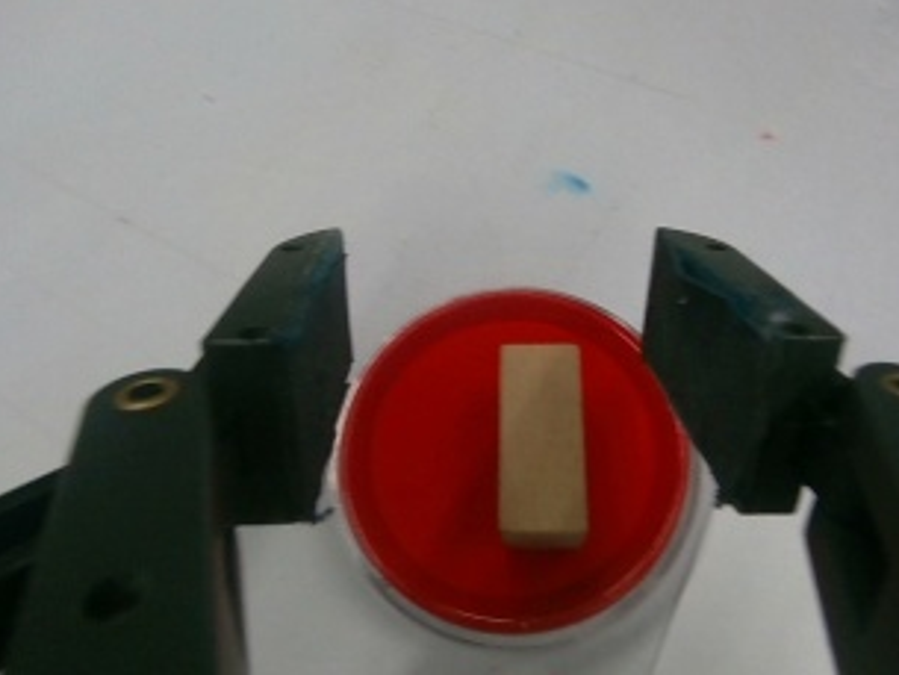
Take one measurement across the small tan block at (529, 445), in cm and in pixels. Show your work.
Actual size ≈ 1.5 cm
Edges: (499, 445), (585, 445)
Size in pixels = 585 − 499 = 86 px
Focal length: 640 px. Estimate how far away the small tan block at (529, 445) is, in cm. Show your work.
Depth = focal length × actual size ÷ size in pixels = 640 × 1.5 ÷ 86 = 11.2 cm
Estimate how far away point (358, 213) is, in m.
0.190
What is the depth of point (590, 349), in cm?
14.8
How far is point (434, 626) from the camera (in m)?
0.136
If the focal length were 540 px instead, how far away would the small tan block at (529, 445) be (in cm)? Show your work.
Depth = focal length × actual size ÷ size in pixels = 540 × 1.5 ÷ 86 = 9.4 cm
